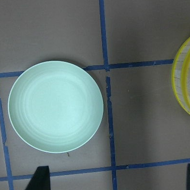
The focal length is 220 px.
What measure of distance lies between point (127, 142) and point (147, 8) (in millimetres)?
304

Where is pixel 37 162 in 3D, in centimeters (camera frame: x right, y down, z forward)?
(-13.3, 15.6, 52.3)

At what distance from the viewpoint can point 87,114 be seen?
0.501 meters

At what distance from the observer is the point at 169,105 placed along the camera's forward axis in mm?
510

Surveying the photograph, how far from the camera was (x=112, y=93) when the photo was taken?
19.68 inches

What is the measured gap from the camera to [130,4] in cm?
46.6

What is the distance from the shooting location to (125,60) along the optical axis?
0.487 metres

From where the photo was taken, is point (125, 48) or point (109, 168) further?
point (109, 168)

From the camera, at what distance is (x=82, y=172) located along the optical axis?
1.745ft

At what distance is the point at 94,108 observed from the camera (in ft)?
1.625

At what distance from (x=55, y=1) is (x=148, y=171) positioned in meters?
0.439

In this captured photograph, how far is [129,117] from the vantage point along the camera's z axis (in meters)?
0.512

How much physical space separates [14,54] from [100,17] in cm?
19.7

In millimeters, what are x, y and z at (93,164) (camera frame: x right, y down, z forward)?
(-4, 162, 529)

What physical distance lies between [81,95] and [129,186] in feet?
0.834

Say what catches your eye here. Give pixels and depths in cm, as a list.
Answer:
- empty pale green plate [55,106]: 49.7 cm

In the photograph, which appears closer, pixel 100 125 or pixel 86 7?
pixel 86 7
